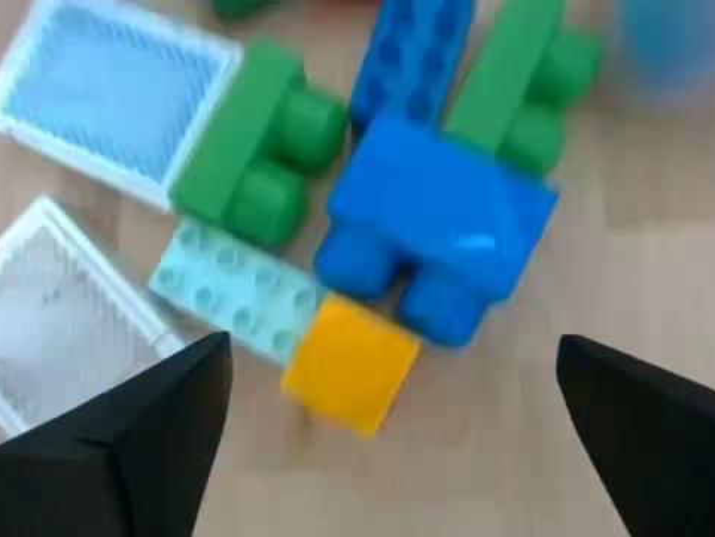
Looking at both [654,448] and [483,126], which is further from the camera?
[483,126]

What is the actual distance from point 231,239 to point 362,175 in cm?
5.1

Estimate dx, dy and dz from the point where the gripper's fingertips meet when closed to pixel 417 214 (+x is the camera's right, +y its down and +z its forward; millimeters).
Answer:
(8, -35, 32)

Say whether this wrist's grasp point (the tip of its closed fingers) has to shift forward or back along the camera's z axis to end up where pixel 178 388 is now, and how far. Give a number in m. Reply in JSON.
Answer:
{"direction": "back", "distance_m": 0.030}

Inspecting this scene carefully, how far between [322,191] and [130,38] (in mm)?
90

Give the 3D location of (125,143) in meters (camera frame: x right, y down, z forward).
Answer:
(-0.082, -0.044, 0.171)

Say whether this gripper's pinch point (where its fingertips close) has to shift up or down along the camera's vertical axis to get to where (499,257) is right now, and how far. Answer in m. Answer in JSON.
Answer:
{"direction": "up", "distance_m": 0.023}

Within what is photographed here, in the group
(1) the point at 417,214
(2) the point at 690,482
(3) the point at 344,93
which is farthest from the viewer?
(3) the point at 344,93

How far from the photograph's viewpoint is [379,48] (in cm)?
16.1

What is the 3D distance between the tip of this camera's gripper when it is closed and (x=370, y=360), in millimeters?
20

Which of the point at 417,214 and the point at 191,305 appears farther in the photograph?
the point at 191,305

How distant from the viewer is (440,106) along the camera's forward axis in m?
0.16

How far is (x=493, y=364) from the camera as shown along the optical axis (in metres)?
0.16

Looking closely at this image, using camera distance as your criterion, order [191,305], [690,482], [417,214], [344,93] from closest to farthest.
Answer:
1. [690,482]
2. [417,214]
3. [191,305]
4. [344,93]

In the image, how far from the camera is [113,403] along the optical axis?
0.07 m

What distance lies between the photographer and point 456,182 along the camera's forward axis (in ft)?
0.46

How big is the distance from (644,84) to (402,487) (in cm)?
16.5

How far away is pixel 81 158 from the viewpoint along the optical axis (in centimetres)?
17.0

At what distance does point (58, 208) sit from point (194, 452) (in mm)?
124

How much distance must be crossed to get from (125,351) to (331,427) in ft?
0.24

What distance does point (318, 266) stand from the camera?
0.483ft

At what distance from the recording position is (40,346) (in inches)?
6.39

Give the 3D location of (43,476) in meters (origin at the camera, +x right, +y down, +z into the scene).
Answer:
(-0.033, 0.022, 0.050)

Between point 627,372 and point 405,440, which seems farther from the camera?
point 405,440

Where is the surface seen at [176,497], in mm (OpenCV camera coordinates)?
(-30, 38, 79)

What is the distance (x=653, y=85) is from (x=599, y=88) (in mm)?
18

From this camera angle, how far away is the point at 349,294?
14.8 centimetres
